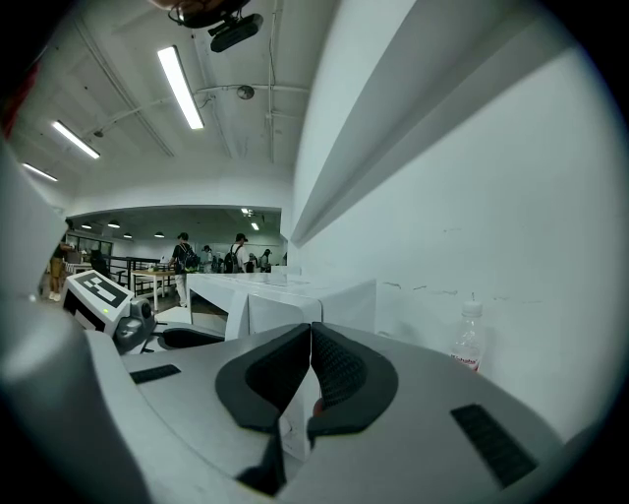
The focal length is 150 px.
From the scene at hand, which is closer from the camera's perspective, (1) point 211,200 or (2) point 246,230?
(1) point 211,200

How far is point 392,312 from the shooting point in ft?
1.324

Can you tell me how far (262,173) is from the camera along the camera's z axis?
267.2 centimetres

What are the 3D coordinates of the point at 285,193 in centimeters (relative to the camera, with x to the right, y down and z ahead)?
(-52.0, -106.7, 273.5)

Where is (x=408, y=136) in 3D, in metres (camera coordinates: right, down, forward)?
(0.281, -0.331, 0.330)

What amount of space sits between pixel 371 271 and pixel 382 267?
0.070m

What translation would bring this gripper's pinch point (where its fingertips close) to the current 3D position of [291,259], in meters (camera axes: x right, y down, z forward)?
(-0.378, 0.135, 2.568)

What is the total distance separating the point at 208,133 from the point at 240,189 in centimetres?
121.4

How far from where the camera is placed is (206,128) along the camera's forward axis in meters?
1.797

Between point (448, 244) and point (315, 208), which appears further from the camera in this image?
point (315, 208)

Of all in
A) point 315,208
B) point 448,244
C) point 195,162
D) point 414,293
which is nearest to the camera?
point 448,244

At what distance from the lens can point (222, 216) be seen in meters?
4.527

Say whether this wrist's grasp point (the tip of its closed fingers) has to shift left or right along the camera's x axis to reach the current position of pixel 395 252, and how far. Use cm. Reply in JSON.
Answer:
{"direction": "right", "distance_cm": 25.9}

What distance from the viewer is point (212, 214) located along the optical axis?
4.455 m

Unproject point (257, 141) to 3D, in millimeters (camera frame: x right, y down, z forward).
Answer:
(-999, -1937, 2246)

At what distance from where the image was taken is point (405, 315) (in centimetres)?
35.4

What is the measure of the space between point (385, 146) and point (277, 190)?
2570 millimetres

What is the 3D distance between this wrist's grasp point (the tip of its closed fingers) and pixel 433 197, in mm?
386

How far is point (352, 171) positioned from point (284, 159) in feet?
8.205

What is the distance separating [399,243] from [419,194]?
0.488 feet

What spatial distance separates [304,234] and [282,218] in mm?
884

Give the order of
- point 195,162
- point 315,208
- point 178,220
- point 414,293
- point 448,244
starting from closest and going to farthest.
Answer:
point 448,244, point 414,293, point 315,208, point 195,162, point 178,220

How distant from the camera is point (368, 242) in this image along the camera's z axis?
0.568 meters

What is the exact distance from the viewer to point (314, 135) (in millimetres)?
884

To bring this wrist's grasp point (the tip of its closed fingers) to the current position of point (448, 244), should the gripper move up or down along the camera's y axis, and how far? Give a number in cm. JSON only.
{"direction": "up", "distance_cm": 6.2}

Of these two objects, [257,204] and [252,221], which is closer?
[257,204]

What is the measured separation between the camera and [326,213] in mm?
1098
